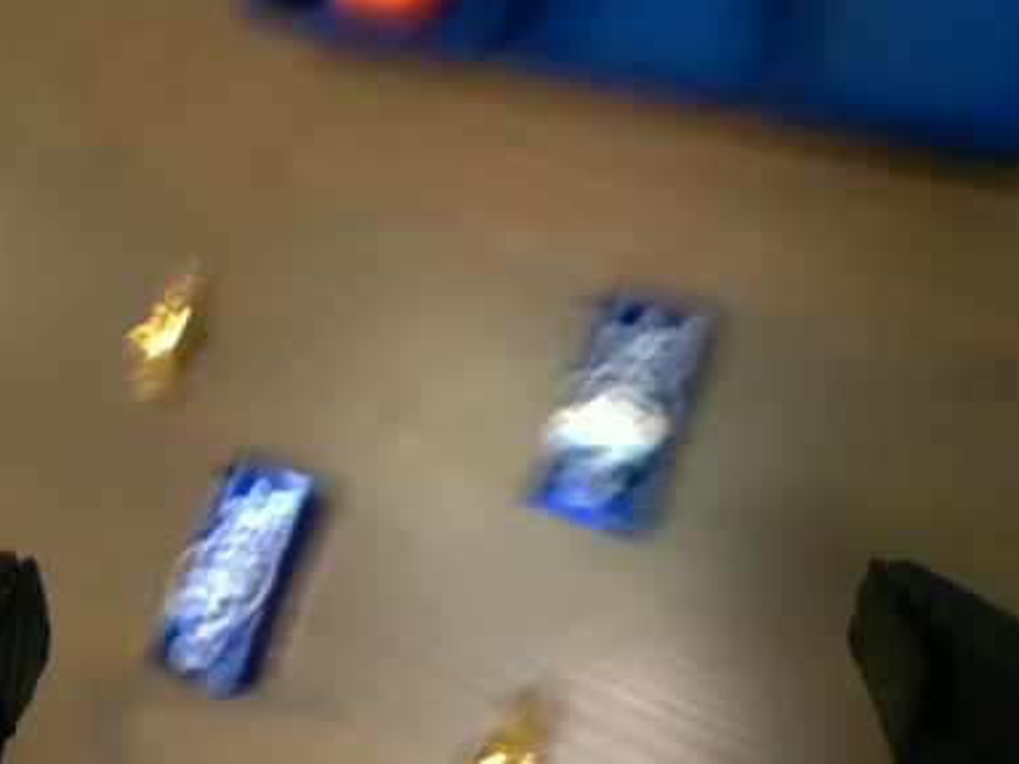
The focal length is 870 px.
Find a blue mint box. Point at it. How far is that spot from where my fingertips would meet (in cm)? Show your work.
Where the fingertips would meet: at (461, 561), depth ≈ 9.9 cm
Blue mint box: at (230, 581), depth ≈ 31.7 cm
Forward = object depth - fingertip depth = 31.7 - 9.9 = 21.8 cm
Right of the fingertips ≈ -8.4 cm
Down from the fingertips ≈ 7.5 cm
Total distance = √(forward² + right² + down²) = √(21.8² + (-8.4)² + 7.5²) = 24.5 cm
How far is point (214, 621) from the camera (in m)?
0.314
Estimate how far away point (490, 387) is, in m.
0.325
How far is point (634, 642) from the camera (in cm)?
28.8
